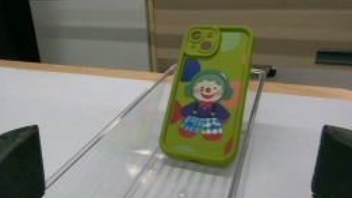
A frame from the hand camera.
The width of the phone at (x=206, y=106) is 75 mm.
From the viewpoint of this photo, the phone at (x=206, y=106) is 291 mm away.
